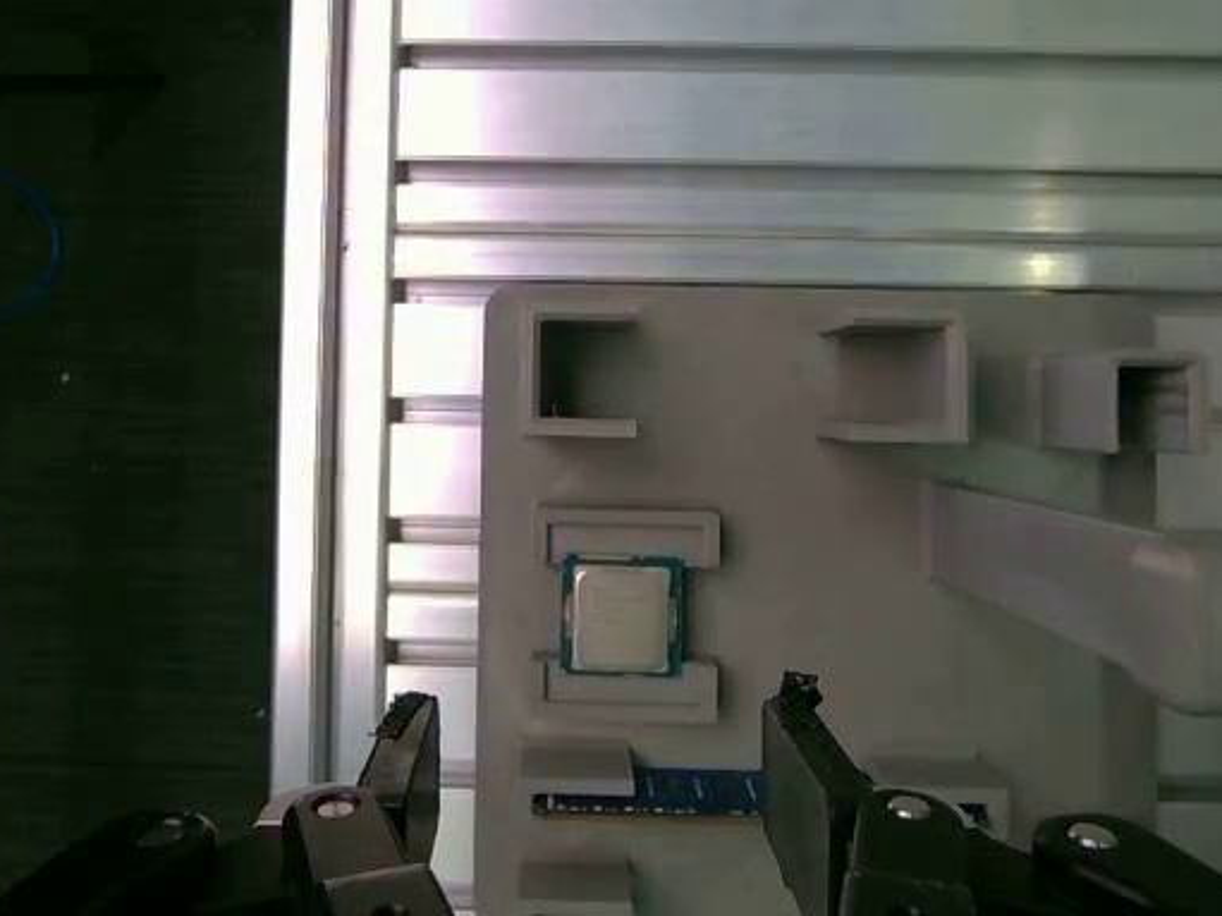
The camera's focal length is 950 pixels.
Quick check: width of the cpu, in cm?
3.9 cm.
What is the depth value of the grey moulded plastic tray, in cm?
30.7 cm.
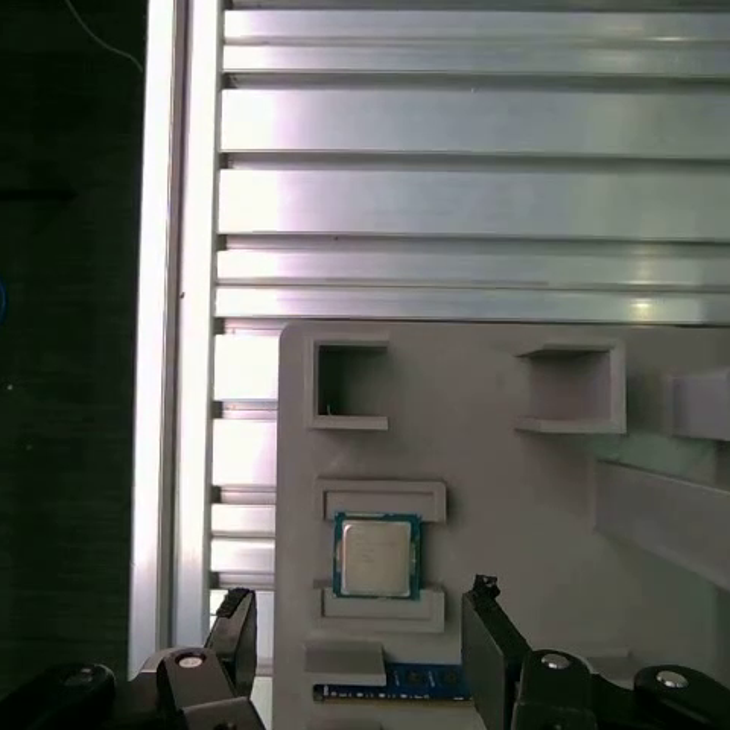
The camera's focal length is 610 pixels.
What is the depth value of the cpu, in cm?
26.1 cm.
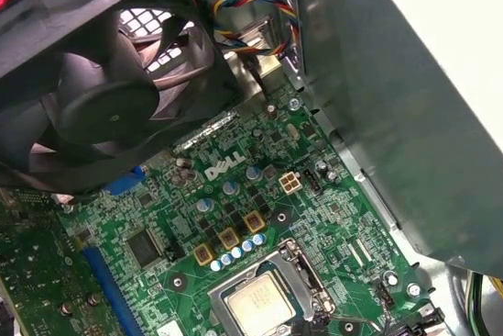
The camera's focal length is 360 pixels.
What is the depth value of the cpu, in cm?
21.2 cm.
